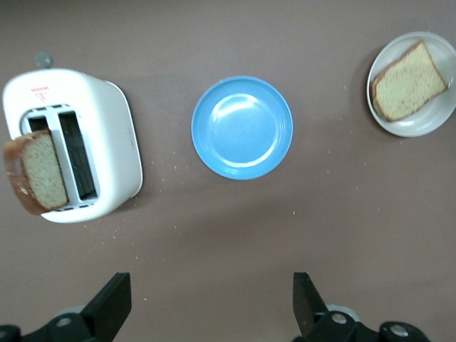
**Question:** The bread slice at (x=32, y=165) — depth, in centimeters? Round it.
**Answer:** 34

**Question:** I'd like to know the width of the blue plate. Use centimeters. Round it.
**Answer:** 20

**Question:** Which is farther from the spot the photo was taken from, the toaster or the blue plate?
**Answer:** blue plate

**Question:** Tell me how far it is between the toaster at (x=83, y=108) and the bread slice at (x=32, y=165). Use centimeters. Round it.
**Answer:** 10

